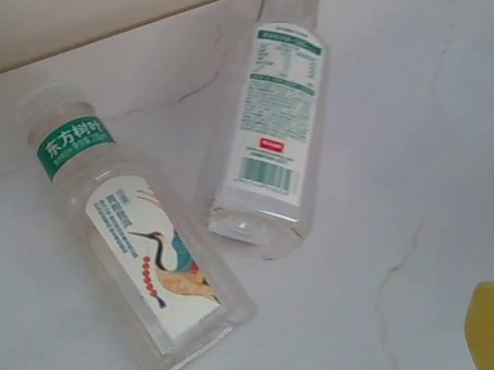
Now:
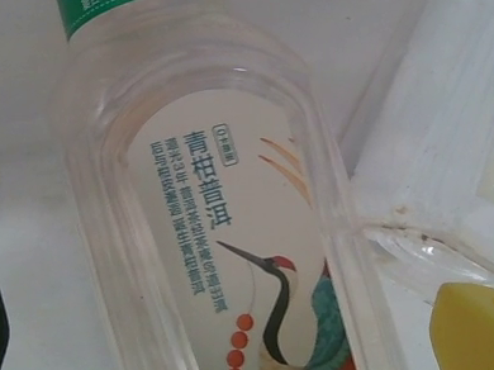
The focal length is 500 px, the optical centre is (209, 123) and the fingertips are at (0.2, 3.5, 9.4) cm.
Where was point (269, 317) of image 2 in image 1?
[155, 255]
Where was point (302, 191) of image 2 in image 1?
[158, 205]
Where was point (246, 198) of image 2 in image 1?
[135, 213]
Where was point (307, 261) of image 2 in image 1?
[166, 231]
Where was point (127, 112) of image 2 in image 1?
[82, 197]
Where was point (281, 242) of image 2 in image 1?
[154, 226]
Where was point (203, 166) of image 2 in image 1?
[116, 206]
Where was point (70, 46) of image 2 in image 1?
[53, 182]
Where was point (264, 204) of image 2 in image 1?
[143, 214]
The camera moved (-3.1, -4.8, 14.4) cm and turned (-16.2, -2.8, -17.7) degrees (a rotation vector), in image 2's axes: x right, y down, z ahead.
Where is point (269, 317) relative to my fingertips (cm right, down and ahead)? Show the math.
Match in image 1: (155, 255)
Lens distortion: small
Without the rotation = (155, 255) rotated by (16.2, 2.8, 17.7) degrees = (166, 95)
Parallax in y = 95 − 317 = -222 px
Pixels from centre = 95 − 123 = -28 px
Depth = (focal length × move down − pixels from centre × move ahead) ÷ parallax = (500 × (-4.8) − (-28) × 14.4) ÷ (-222) = (-2400 − (-403.2)) ÷ (-222) = -1996.8 ÷ (-222) = 9.0 cm
Right of the camera = (x − centre x) × depth ÷ focal length = (269 − 209) × 9.0 ÷ 500 = 1.1 cm
Down from the camera = (y − centre y) × depth ÷ focal length = (317 − 123) × 9.0 ÷ 500 = 3.5 cm
Offset = (right, down, depth) − fingertips = (1.1, 3.5, 9.0) − (0.2, 3.5, 9.4) = (0.9, 0.0, -0.4) cm
Between the fingers? yes
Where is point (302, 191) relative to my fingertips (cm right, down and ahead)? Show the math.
Match in image 1: (158, 205)
Lens distortion: small
Without the rotation = (158, 205) rotated by (16.2, 2.8, 17.7) degrees = (182, 49)
Parallax in y = 49 − 191 = -142 px
Pixels from centre = 49 − 123 = -74 px
Depth = (focal length × move down − pixels from centre × move ahead) ÷ parallax = (500 × (-4.8) − (-74) × 14.4) ÷ (-142) = (-2400 − (-1065.6)) ÷ (-142) = -1334.4 ÷ (-142) = 9.4 cm
Right of the camera = (x − centre x) × depth ÷ focal length = (302 − 209) × 9.4 ÷ 500 = 1.7 cm
Down from the camera = (y − centre y) × depth ÷ focal length = (191 − 123) × 9.4 ÷ 500 = 1.3 cm
Offset = (right, down, depth) − fingertips = (1.7, 1.3, 9.4) − (0.2, 3.5, 9.4) = (1.5, -2.2, 0.0) cm
Between the fingers? no
